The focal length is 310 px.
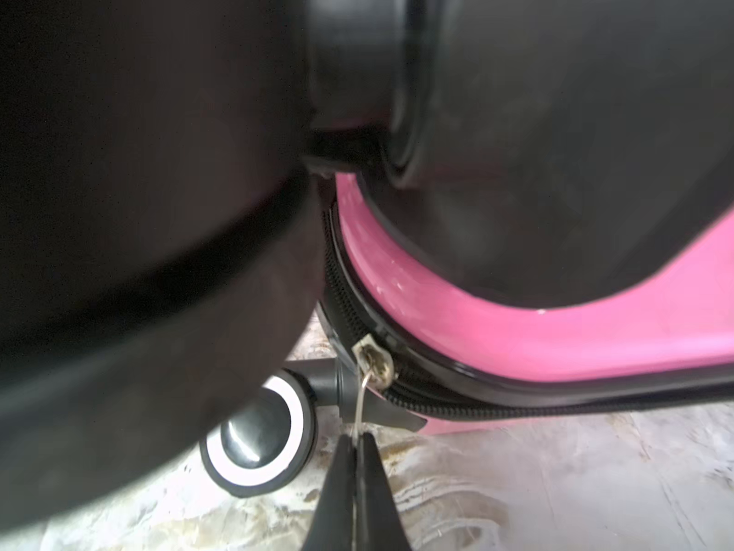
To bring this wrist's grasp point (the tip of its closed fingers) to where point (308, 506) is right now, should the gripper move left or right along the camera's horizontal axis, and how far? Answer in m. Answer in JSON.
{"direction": "left", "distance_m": 0.030}

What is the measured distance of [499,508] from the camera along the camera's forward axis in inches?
7.02

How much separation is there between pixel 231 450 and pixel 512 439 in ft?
0.552

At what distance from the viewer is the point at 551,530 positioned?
17.5 cm

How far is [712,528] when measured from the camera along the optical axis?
0.595 feet

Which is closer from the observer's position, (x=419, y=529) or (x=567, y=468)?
(x=419, y=529)

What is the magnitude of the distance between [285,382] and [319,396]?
0.88 inches

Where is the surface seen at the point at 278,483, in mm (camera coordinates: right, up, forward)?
(-46, -100, 159)

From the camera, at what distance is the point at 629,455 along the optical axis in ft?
0.651

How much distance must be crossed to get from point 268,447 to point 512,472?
14.4 cm

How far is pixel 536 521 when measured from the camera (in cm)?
17.6

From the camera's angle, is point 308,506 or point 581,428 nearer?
point 308,506

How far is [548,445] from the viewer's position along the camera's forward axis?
0.198 m

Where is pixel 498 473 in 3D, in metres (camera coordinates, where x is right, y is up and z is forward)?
(0.078, -0.110, 0.188)

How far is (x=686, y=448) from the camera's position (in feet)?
0.668

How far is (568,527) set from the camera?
0.578 ft

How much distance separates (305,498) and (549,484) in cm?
14.3

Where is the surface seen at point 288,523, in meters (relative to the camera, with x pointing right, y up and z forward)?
(-0.043, -0.126, 0.167)

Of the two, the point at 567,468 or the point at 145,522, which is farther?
the point at 567,468

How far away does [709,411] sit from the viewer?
8.55 inches

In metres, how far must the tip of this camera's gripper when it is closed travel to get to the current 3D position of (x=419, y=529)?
0.113

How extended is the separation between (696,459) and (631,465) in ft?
0.142

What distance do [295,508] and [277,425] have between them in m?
0.048

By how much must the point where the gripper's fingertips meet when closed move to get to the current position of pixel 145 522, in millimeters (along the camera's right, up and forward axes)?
(-117, -74, 67)
